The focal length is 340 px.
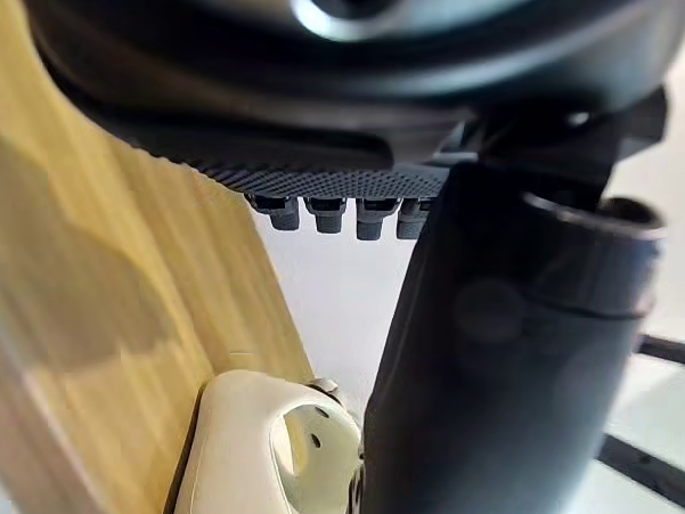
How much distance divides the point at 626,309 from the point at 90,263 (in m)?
0.163

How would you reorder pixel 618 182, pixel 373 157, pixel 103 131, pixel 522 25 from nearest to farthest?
pixel 522 25
pixel 373 157
pixel 103 131
pixel 618 182

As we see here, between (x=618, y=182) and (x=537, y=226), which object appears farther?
(x=618, y=182)

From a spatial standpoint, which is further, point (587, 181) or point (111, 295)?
point (111, 295)

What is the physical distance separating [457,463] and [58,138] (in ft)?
0.556

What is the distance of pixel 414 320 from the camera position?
2.24 inches

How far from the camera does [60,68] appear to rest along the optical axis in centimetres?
4.8

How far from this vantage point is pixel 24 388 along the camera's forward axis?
0.318ft

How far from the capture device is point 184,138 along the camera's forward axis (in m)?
0.059

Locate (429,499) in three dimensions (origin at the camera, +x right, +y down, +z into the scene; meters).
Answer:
(0.016, 0.044, 0.058)

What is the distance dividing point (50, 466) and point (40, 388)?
0.024m

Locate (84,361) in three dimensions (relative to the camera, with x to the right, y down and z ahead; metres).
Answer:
(-0.090, 0.037, 0.119)

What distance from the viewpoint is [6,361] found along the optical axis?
0.094 meters

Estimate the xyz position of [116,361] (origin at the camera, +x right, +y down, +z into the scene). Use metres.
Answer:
(-0.089, 0.041, 0.133)

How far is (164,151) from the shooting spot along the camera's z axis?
61mm

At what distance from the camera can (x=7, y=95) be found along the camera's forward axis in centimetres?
11.6

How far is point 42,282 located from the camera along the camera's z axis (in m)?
0.112

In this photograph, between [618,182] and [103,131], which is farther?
[618,182]

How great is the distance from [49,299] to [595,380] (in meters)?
0.149

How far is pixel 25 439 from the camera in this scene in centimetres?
9.3

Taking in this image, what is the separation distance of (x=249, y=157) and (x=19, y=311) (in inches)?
3.69

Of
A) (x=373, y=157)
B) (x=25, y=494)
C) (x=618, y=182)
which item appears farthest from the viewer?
(x=618, y=182)
